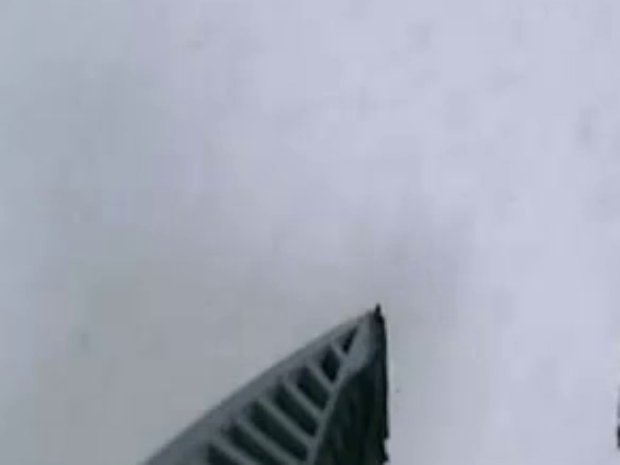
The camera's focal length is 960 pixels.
Input: Checking: how far is the point at (468, 342) from my camera right now?
Output: roughly 197 millimetres
Input: Please give distance of the point at (474, 202) from the point at (73, 381).
Output: roughly 94 millimetres
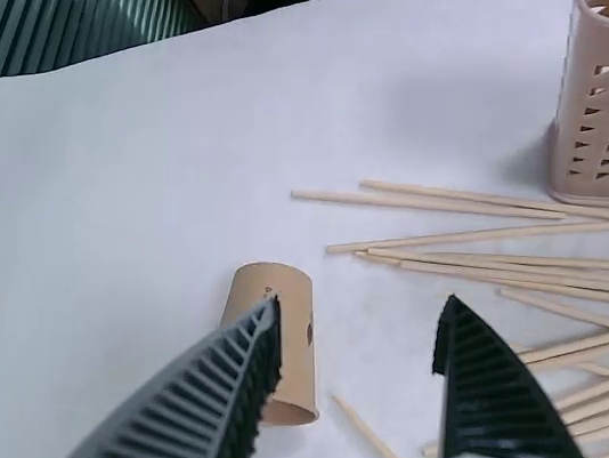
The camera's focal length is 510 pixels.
Input: Checking: how far is the point at (3, 14) from my camera right now?
Output: roughly 681 millimetres
Input: Please give distance of the point at (285, 242) from the point at (220, 155).
Output: roughly 109 millimetres
